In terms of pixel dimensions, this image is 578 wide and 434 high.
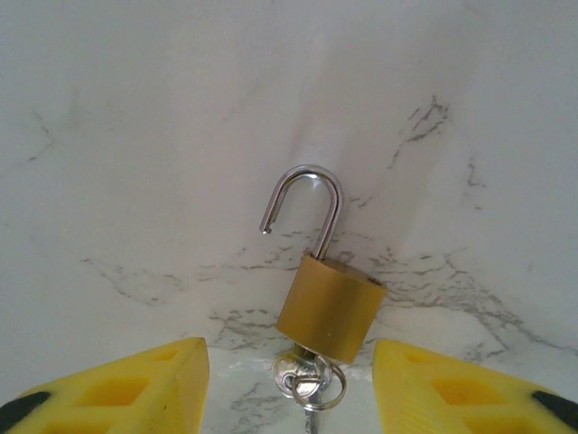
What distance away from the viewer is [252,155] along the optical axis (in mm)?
106

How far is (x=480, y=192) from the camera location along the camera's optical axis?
97 mm

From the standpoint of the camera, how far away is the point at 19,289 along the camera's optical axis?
0.411 ft

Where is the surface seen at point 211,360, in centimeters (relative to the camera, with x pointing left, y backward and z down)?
(2.5, -11.7, 4.6)

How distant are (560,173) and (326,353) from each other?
0.258 feet

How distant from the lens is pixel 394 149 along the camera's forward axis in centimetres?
9.9

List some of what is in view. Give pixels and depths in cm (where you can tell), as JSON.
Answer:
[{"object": "ring", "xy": [330, 393]}, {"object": "silver key", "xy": [302, 372], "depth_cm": 11.1}, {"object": "shackle", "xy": [330, 217], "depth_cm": 10.3}, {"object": "padlock", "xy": [330, 307], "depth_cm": 9.5}]

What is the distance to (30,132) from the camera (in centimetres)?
11.7

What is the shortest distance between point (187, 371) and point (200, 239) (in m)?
0.044

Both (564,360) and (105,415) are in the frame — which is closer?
(105,415)

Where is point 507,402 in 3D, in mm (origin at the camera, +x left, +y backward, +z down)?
(-38, -61, 32)

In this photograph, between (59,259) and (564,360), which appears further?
(59,259)

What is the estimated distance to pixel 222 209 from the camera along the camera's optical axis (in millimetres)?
110

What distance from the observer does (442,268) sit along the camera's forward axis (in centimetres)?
10.1

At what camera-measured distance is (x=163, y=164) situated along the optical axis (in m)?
0.111

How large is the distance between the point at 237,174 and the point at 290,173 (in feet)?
0.054

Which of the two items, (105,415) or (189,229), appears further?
(189,229)

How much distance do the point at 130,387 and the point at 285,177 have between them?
0.212ft
